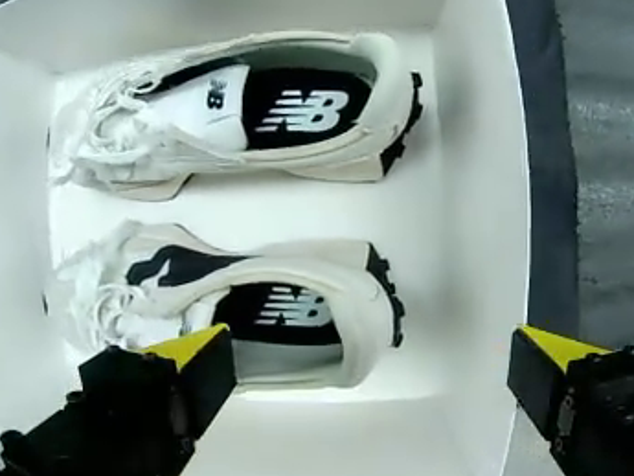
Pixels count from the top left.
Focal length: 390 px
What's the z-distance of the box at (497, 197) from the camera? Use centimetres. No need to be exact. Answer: roughly 17cm
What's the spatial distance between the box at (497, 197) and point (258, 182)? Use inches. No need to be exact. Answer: roughly 7in
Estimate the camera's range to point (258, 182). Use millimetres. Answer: roughly 293mm
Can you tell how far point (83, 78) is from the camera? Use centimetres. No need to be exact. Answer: roughly 31cm
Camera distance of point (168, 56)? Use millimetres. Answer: roughly 299mm
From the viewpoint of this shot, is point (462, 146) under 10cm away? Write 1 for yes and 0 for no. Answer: 0
